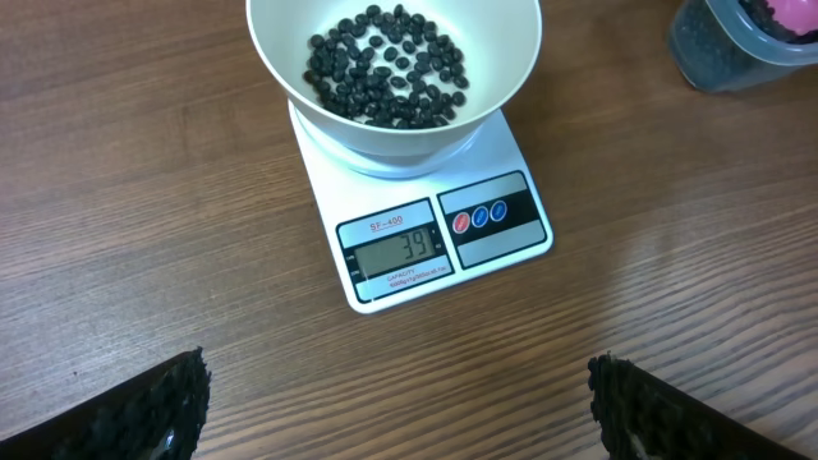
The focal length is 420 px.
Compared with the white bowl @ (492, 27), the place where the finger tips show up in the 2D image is lower.
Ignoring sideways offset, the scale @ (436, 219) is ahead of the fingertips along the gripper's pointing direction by 190 millimeters.
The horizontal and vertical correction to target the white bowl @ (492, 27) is 56 millimeters right and 73 millimeters up.
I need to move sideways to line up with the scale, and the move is 19 millimeters right.
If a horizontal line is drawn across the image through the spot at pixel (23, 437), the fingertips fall above it.
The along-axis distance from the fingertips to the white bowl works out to 239 millimeters.
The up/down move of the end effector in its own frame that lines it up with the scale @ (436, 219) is 46 millimeters down.
